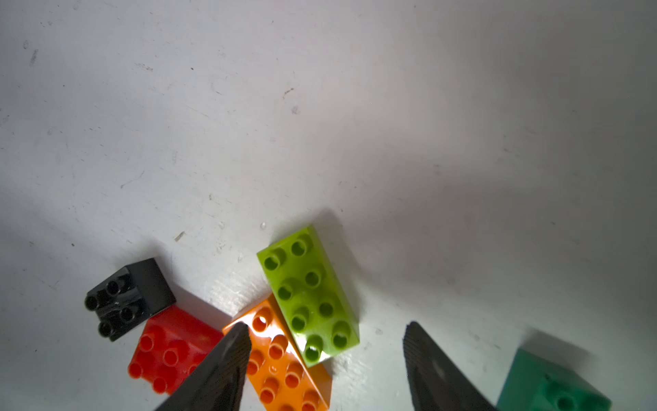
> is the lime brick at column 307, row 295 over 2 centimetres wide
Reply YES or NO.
YES
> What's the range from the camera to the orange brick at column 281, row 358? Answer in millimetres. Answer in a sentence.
The z-distance from the camera to the orange brick at column 281, row 358 is 122 millimetres.
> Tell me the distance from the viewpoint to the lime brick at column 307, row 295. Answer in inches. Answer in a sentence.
The lime brick at column 307, row 295 lies at roughly 4.8 inches from the camera.
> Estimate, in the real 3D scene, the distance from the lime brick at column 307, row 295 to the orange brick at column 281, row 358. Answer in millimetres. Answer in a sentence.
The distance of the lime brick at column 307, row 295 from the orange brick at column 281, row 358 is about 34 millimetres.
